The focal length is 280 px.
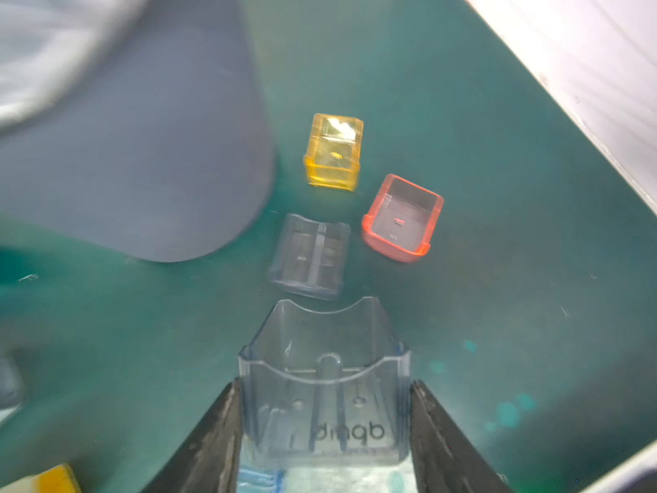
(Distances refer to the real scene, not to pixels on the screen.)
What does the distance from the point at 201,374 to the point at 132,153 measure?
18.1cm

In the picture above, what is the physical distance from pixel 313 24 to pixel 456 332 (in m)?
0.379

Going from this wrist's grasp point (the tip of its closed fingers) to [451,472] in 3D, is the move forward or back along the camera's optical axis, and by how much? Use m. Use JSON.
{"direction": "back", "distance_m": 0.028}

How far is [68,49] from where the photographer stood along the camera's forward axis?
3.30 inches

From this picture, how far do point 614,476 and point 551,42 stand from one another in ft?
1.334

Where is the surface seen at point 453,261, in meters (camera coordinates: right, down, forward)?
(0.116, 0.012, 0.260)

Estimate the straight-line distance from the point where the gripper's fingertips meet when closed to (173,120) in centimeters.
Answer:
13.6

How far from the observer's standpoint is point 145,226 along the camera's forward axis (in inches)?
7.16

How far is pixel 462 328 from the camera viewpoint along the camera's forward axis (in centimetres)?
24.3

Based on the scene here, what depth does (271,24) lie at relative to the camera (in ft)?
1.162

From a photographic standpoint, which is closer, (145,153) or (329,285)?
(145,153)

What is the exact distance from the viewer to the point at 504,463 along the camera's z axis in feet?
0.707

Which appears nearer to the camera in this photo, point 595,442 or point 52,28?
point 52,28

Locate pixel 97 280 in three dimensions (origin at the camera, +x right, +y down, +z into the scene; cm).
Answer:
(-22.4, 3.1, 26.3)

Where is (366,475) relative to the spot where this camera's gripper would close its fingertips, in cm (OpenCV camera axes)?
(3.0, 11.4, 11.9)

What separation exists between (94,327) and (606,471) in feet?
1.414

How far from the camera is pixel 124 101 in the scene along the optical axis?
109 mm

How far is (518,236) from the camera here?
0.871ft

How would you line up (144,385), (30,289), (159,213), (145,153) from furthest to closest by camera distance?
(30,289)
(144,385)
(159,213)
(145,153)

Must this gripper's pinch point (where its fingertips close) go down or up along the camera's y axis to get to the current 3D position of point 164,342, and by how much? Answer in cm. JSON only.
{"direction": "down", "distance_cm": 3.1}

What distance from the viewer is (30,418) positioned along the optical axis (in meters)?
0.231

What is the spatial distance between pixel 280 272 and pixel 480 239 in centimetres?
19.1

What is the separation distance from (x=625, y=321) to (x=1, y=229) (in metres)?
0.600

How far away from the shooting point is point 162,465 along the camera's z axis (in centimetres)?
21.9

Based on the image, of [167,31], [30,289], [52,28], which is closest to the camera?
[52,28]

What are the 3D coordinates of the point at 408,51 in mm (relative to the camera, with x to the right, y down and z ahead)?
(98, -222, 335)

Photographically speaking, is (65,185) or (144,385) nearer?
(65,185)
